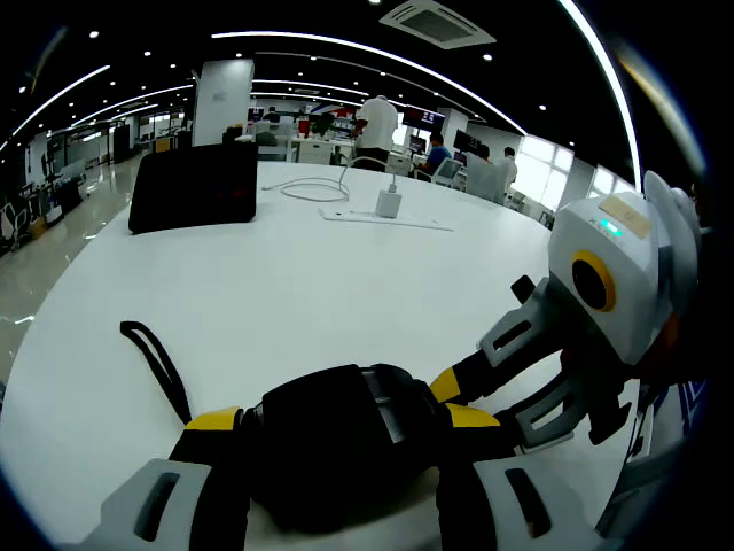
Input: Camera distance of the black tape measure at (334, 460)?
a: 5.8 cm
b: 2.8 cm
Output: a
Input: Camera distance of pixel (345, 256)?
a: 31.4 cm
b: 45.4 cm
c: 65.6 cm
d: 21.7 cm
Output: a
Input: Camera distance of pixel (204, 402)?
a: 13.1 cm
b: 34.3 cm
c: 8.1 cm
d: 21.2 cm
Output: a
